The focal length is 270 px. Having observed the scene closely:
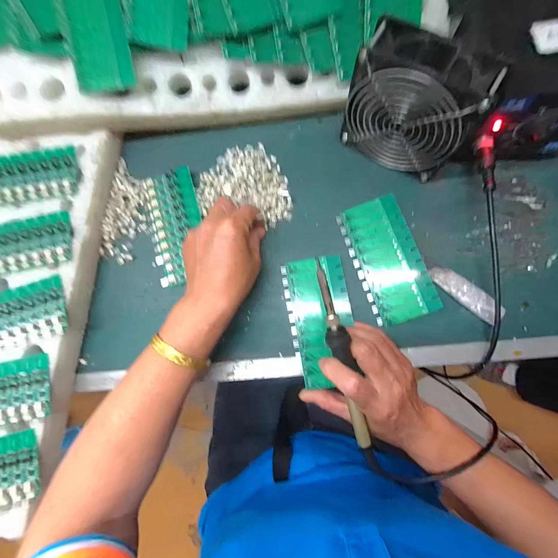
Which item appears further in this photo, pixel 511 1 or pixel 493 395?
pixel 493 395

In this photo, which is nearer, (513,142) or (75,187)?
(513,142)

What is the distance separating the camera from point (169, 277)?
1.052 ft

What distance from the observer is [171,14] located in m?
0.28

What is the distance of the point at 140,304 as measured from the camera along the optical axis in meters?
0.33

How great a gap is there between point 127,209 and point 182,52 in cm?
18.9

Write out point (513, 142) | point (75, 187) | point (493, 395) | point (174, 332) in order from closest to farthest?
point (174, 332)
point (513, 142)
point (75, 187)
point (493, 395)

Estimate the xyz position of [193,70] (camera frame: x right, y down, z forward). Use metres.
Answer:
(-0.101, -0.245, 0.316)

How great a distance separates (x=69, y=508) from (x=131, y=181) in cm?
33.0

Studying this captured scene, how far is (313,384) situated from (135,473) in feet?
0.56

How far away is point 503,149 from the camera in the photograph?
295mm

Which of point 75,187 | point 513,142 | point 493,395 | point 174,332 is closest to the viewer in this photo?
point 174,332

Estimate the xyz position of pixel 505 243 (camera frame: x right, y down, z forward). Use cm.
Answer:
(25.4, -4.0, 30.2)

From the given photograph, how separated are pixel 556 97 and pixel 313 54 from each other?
9.28 inches

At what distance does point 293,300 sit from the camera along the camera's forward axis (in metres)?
0.30

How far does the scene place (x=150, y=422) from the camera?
222 millimetres

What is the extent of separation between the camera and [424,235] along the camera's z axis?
0.31 metres

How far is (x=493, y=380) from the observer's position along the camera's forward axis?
95.4 centimetres

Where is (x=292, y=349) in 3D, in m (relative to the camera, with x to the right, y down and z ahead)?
(0.015, 0.079, 0.301)

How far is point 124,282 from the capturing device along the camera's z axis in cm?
33.3

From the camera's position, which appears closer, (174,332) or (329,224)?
(174,332)

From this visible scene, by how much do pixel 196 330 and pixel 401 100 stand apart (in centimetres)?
27.7

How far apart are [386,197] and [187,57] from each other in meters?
0.28
